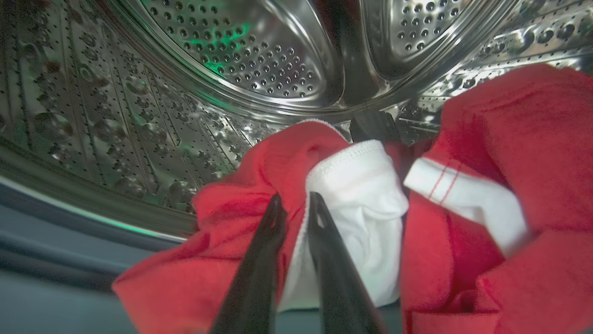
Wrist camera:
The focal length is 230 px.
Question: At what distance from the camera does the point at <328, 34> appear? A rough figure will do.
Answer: 29 cm or so.

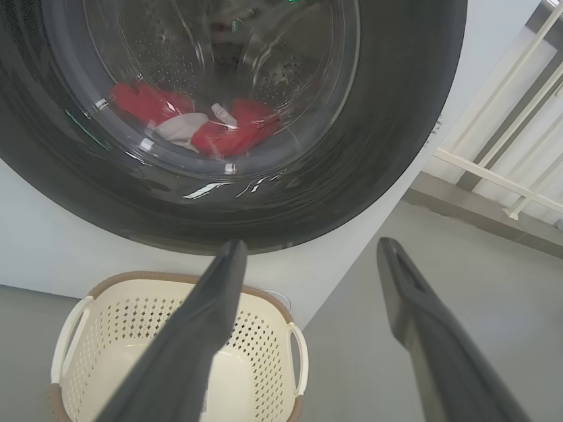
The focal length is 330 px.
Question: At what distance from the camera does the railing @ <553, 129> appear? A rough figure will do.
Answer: 135 cm or so.

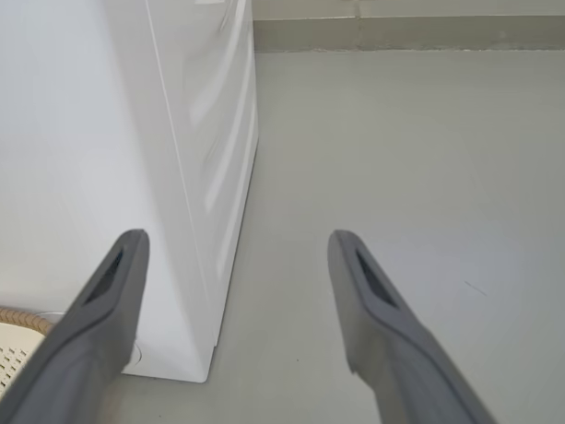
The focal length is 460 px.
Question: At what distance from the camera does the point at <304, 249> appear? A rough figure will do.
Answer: 61 cm or so.

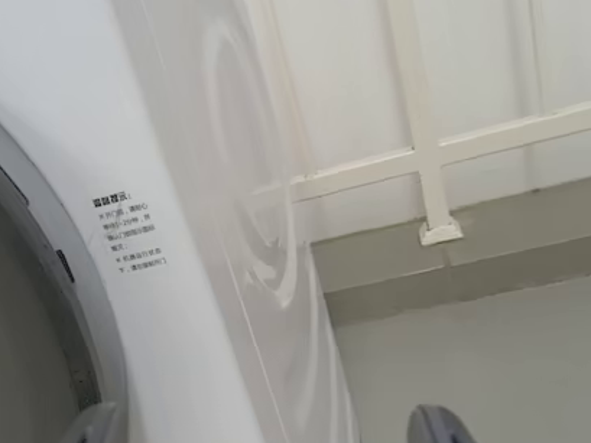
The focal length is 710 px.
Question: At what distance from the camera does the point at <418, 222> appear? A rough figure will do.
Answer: 146 cm or so.

